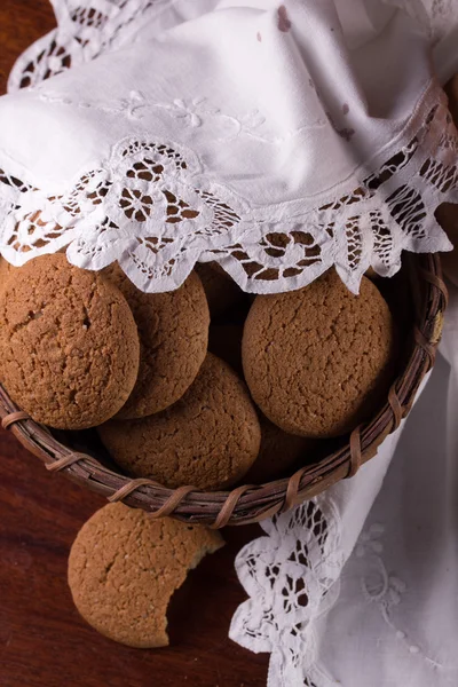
What's the camera depth reading for the round brown cookie at (318,355)? 47.7 cm.
Let me know the depth of the spot at pixel (167,410). 48.3 cm.
the depth at the spot at pixel (361,186)? 47.3 cm.
Camera-to-spot at pixel (39,101) range? 47.6 cm.
